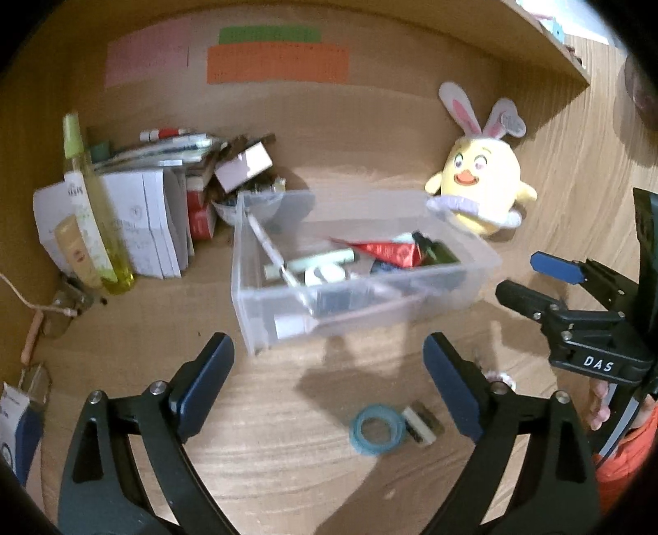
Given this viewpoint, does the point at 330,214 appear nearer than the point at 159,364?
No

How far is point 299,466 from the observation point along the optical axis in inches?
5.35

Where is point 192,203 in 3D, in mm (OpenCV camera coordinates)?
(-168, -77, 273)

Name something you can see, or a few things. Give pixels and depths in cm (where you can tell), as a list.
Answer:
- blue tape roll [376, 428]: 16.2 cm
- clear plastic bin [255, 321]
- small box [244, 168]: 29.6 cm
- small eraser-like block [422, 422]
- tall yellow-green bottle [95, 222]

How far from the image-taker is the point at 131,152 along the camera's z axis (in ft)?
0.718

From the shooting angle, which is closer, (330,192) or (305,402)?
(305,402)

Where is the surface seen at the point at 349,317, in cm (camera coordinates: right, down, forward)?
(1.7, 4.4, 21.2)

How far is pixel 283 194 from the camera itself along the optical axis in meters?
0.284

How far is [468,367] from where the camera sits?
7.7cm

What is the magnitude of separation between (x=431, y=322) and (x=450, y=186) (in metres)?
0.255

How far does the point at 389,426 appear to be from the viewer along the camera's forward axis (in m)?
0.164

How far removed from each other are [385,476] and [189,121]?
470mm

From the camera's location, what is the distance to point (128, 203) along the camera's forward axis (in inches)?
7.79

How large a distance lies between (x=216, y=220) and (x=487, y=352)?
1.332 feet

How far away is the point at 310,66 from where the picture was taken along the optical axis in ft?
0.937

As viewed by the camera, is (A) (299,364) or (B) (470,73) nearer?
(A) (299,364)

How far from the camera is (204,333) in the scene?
0.705 ft

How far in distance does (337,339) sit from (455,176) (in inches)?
13.06
